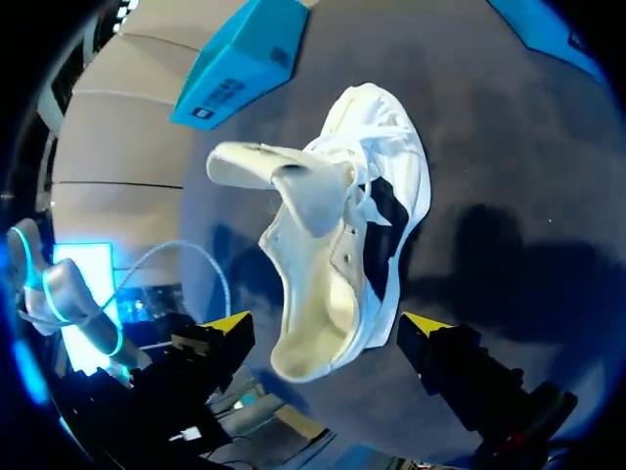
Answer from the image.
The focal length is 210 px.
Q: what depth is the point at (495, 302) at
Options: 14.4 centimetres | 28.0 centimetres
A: 14.4 centimetres
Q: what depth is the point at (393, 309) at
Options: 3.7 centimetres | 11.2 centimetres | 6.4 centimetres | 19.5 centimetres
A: 19.5 centimetres
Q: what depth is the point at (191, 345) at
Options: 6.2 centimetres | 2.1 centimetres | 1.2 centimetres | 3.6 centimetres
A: 6.2 centimetres
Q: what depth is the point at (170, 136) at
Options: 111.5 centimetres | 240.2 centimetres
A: 111.5 centimetres
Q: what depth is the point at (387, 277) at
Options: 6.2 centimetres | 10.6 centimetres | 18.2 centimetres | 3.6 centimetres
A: 18.2 centimetres
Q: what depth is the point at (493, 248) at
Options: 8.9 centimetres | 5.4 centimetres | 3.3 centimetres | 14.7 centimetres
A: 14.7 centimetres
